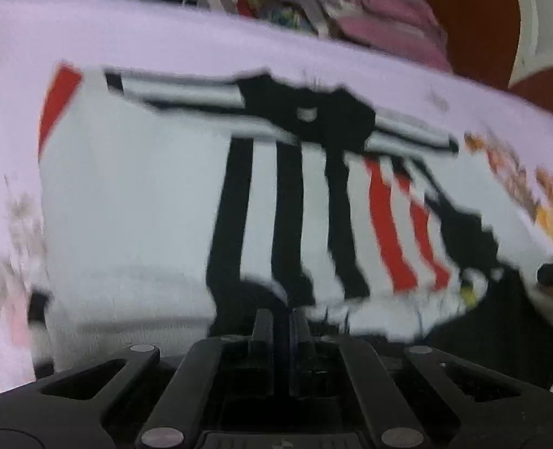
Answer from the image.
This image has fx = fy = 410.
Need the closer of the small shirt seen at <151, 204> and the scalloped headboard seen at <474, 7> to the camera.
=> the small shirt
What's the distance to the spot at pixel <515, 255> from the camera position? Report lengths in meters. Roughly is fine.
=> 0.36 m
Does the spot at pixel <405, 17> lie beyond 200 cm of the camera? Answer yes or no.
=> no
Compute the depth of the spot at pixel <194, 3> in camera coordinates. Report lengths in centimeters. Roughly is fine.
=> 117 cm
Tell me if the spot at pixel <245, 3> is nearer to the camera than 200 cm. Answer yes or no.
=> yes
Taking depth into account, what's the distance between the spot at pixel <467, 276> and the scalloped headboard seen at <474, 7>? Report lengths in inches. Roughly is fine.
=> 55 in
